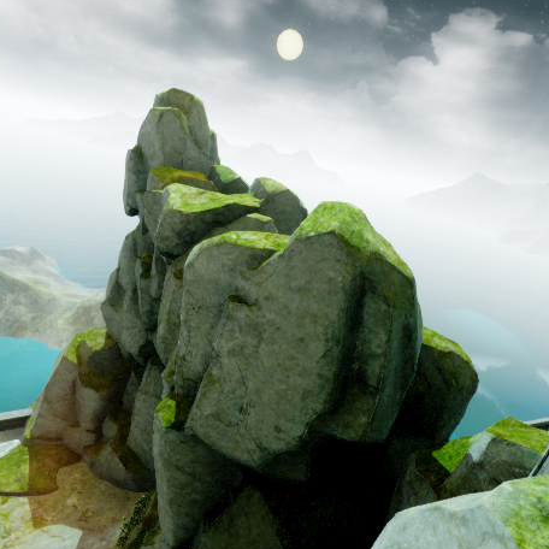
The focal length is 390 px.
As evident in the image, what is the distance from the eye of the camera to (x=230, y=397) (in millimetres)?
7891

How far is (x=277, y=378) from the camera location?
746 cm

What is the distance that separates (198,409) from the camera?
8.21 metres

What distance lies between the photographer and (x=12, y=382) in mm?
46495

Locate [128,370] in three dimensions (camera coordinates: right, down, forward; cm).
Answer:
(-903, 594, 2377)

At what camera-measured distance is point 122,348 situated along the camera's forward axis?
2308 centimetres

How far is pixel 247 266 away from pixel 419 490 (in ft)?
19.4

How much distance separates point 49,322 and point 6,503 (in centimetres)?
4041

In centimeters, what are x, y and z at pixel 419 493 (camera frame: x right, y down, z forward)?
(303, 457, 788)

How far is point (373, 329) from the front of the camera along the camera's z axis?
7242mm

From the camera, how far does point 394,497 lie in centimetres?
855

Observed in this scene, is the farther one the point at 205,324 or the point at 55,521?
the point at 55,521

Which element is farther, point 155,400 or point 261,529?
point 155,400

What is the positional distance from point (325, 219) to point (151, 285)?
12624 mm

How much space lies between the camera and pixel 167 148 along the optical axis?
17627 millimetres

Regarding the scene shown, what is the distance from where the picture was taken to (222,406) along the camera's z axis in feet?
26.2

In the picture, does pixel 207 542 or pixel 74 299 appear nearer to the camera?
pixel 207 542

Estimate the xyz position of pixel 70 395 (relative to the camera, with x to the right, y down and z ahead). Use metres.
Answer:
(-11.84, 7.05, 22.34)

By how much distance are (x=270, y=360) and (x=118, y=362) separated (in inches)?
737

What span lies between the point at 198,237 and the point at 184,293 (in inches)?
160

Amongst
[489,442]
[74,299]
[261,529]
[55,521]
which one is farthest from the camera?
[74,299]

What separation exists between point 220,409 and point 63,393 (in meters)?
18.4

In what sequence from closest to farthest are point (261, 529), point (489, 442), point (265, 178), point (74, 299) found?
point (489, 442) < point (261, 529) < point (265, 178) < point (74, 299)
